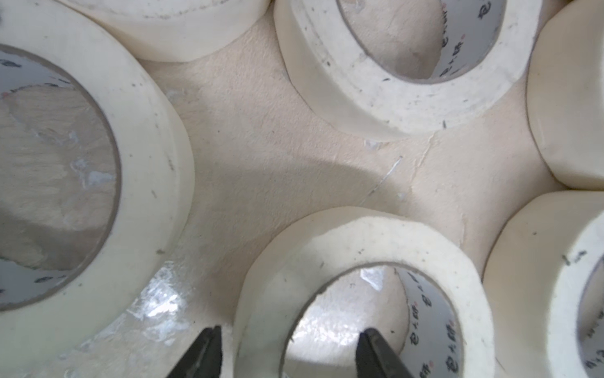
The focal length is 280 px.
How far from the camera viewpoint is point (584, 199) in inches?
5.73

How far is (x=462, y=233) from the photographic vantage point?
161 mm

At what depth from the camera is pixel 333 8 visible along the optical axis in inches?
4.24

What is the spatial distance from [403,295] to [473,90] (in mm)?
101

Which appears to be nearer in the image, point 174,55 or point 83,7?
point 83,7

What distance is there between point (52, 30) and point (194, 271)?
100mm

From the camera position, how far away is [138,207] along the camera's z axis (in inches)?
3.64

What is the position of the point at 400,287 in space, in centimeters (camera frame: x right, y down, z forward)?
(5.3, 5.0, 15.2)

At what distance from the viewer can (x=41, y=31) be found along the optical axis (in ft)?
0.28

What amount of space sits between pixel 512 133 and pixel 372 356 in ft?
0.50

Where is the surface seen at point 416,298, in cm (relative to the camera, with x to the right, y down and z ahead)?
(5.7, 5.1, 14.1)

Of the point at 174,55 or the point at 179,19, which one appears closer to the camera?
the point at 179,19

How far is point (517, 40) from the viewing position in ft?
0.41

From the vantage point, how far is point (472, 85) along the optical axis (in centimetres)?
12.1

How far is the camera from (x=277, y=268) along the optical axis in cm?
9.9

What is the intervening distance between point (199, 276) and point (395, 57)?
146mm

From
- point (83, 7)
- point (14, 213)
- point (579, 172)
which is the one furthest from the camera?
point (579, 172)

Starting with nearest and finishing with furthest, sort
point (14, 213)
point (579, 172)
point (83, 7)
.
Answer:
point (83, 7) < point (14, 213) < point (579, 172)

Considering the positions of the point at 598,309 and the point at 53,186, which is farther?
the point at 598,309

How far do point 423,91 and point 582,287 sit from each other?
11.2cm

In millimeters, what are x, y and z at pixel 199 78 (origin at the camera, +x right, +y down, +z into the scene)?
(-49, -49, 128)

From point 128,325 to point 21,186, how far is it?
7.3 cm

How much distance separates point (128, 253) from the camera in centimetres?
9.1
